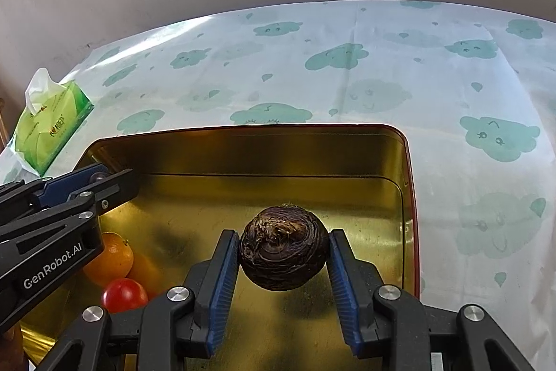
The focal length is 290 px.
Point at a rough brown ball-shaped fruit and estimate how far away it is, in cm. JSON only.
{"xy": [283, 247], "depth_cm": 10.5}
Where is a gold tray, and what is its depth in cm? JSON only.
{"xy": [236, 144], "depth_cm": 18.2}
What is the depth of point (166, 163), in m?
0.218
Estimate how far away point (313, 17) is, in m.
0.356
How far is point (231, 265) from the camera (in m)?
0.098
